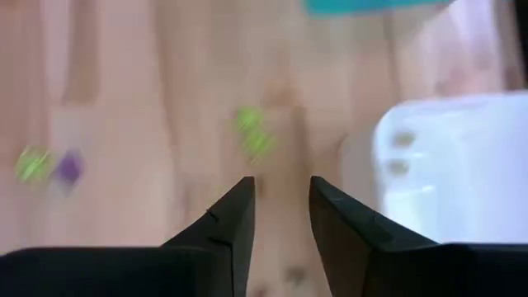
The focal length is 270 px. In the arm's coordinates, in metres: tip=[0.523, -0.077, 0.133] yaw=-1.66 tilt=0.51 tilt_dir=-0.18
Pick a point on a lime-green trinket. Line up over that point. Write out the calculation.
Lime-green trinket: pixel (253, 132)
Going straight down, the gripper lands at: (266, 188)
Gap right in the picture ≈ -0.012 m
Gap up in the picture ≈ 0.049 m
Picture right, in the arm's axes = (cos(yaw), sin(yaw)) = (cos(-1.66), sin(-1.66)) = (-0.089, -0.996)
Picture up, in the arm's axes = (-sin(yaw), cos(yaw)) = (0.996, -0.089)
Move = gap right × picture right + gap up × picture up = -0.012 × (-0.089, -0.996) + 0.049 × (0.996, -0.089) = (0.050, 0.008) m
Goal = tip + move = (0.523, -0.077) + (0.050, 0.008) = (0.573, -0.069) m
Length of the move = √(0.050² + 0.008²) = 0.051 m
Lined up before moving (within 0.02 m)? 0.051 ≥ 0.02, so no
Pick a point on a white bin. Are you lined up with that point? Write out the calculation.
White bin: pixel (445, 165)
Going straight down, the gripper lands at: (266, 188)
Gap right in the picture ≈ 0.169 m
Gap up in the picture ≈ 0.022 m
Picture right, in the arm's axes = (cos(yaw), sin(yaw)) = (cos(-1.66), sin(-1.66)) = (-0.089, -0.996)
Picture up, in the arm's axes = (-sin(yaw), cos(yaw)) = (0.996, -0.089)
Move = gap right × picture right + gap up × picture up = 0.169 × (-0.089, -0.996) + 0.022 × (0.996, -0.089) = (0.007, -0.170) m
Goal = tip + move = (0.523, -0.077) + (0.007, -0.170) = (0.530, -0.247) m
Length of the move = √(0.007² + (-0.170)²) = 0.170 m
Lined up (within 0.02 m)? 0.170 ≥ 0.02, so no
